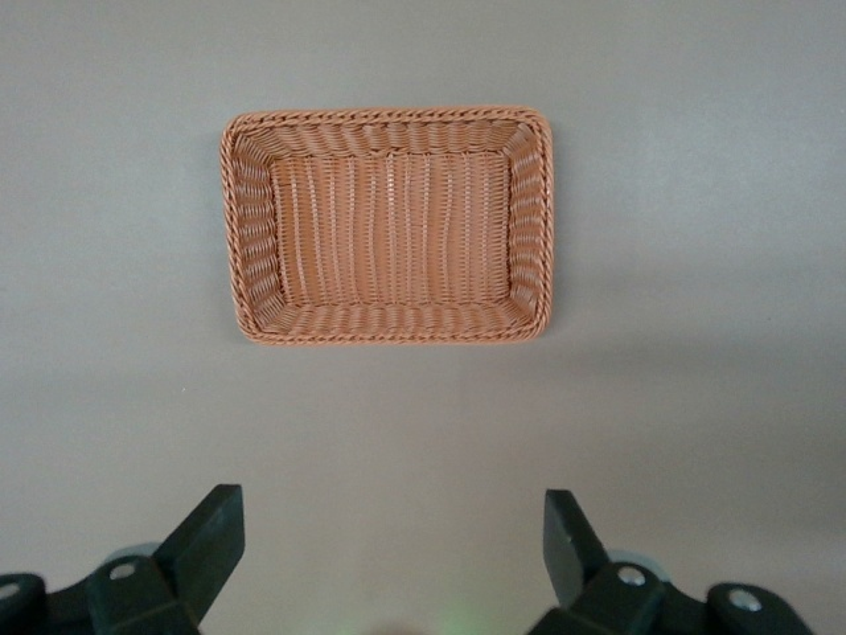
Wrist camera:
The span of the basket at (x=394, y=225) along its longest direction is 0.343 m.
